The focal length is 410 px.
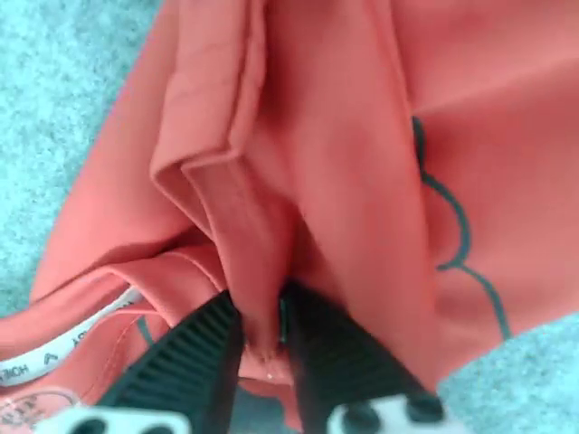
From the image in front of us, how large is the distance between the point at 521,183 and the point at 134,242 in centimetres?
12.6

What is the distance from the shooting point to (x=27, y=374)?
6.22 inches

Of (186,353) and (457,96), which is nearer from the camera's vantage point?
(186,353)

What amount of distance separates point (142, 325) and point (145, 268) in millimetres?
31

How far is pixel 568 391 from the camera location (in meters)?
0.173

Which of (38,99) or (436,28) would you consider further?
(38,99)

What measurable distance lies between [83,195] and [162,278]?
0.126 feet

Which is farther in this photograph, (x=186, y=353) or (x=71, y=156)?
(x=71, y=156)

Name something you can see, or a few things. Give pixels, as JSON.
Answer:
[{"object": "red shirt", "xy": [353, 163]}]

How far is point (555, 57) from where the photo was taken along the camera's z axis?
11.6cm

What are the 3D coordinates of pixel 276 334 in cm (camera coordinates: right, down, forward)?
(-0.4, 3.5, 12.4)

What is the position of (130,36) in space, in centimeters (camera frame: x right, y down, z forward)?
(-5.1, -5.9, 13.3)

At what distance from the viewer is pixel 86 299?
147mm

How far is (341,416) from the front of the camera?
0.074 m

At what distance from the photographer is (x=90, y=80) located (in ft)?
0.452

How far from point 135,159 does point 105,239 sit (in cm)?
3.0

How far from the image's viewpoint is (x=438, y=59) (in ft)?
0.388

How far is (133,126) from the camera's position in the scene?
5.07 inches
